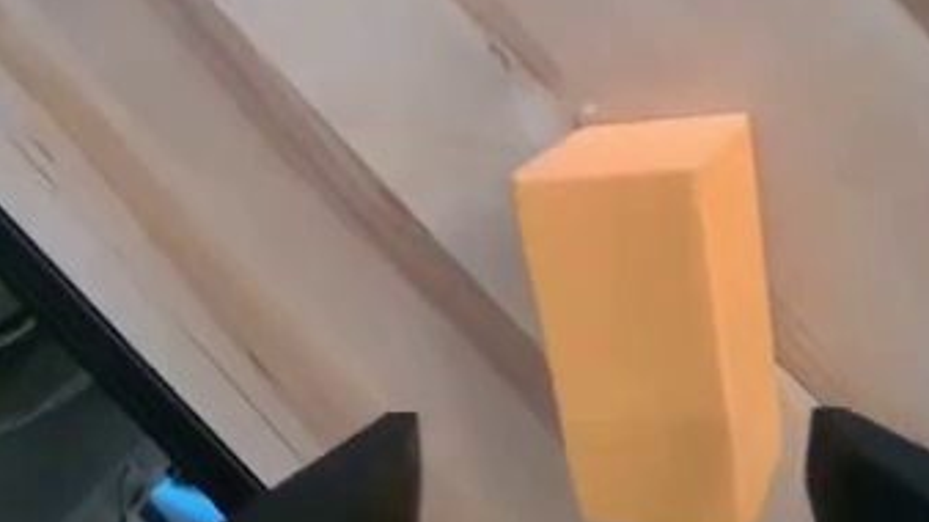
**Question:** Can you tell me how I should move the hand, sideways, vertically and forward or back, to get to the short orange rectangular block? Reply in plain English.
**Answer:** The move is 7 millimetres right, 7 millimetres up and 24 millimetres forward.

